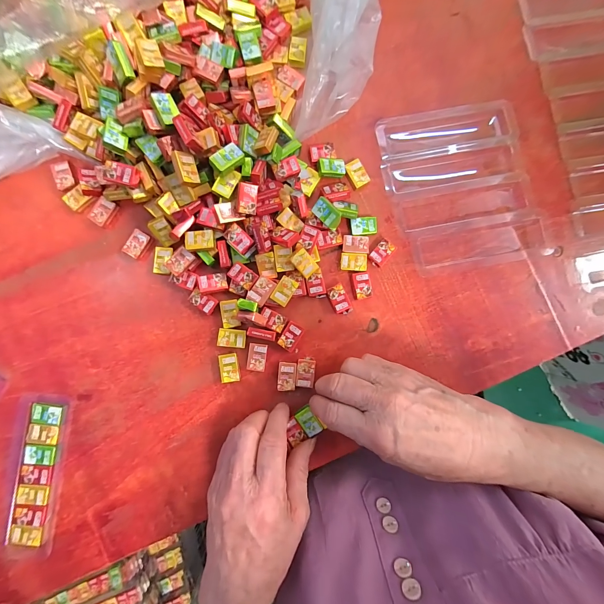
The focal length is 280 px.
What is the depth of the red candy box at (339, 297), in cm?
27.0
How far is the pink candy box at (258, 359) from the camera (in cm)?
26.4
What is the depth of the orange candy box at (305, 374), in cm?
26.5
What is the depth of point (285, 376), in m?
0.259
